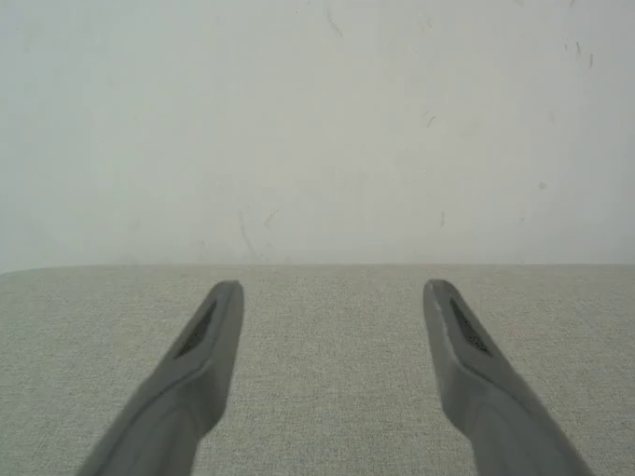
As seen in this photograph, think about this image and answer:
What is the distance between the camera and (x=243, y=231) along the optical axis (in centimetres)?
61.0

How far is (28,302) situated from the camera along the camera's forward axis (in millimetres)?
420

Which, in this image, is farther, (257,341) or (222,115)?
(222,115)

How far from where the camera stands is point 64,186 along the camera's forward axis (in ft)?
1.951

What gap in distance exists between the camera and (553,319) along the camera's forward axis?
0.358 metres

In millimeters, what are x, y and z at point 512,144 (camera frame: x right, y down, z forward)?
(239, -115, 548)

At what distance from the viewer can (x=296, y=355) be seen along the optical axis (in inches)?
12.86

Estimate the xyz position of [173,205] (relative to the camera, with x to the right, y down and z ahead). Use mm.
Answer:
(-182, -41, 599)

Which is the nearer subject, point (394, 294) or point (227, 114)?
point (394, 294)

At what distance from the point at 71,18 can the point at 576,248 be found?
2.208ft

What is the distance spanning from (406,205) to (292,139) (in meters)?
0.166

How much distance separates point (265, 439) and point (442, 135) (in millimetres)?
417

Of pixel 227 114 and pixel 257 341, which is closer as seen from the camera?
pixel 257 341

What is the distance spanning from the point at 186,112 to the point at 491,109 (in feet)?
1.170

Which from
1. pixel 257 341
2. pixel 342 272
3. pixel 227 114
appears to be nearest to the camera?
pixel 257 341

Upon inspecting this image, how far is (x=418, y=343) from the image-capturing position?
13.11 inches

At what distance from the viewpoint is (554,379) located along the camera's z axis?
0.290 meters

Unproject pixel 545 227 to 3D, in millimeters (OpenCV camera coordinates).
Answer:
(305, -14, 591)

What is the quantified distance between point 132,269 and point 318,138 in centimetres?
25.4

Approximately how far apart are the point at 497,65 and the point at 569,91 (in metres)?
0.094

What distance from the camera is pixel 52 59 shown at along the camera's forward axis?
52.9cm

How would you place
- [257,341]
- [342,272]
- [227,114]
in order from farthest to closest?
[227,114]
[342,272]
[257,341]

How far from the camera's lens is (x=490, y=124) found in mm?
539
